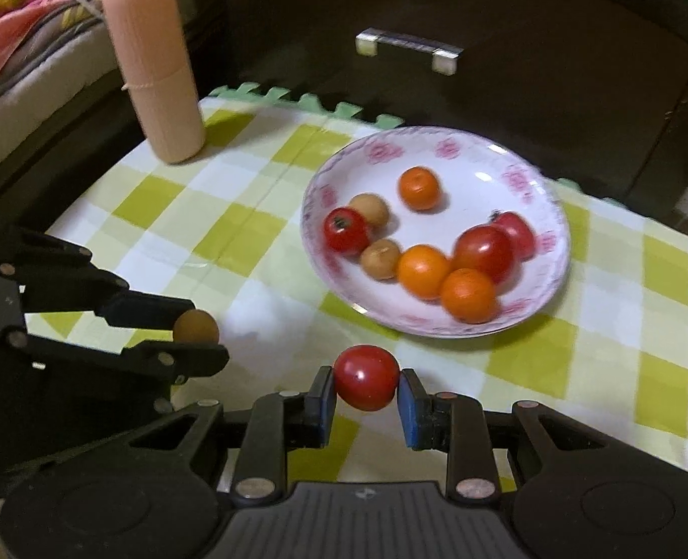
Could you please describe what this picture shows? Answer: A black robotic gripper is at work over a table with a checkered cloth, where a plate of small round fruits sits near a dark piece of furniture, and a second black gripper reaches in from the left.
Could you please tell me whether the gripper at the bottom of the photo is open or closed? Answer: It is closed around a round red item, which it holds between its fingertips.
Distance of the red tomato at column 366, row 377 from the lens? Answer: Estimated at 141 millimeters.
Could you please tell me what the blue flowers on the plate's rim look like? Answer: The flowers on the plate's rim are actually pink rather than blue, and they look like small printed blossoms.
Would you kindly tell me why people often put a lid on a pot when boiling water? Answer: A lid keeps the heat in, so the water boils sooner and less energy is used.
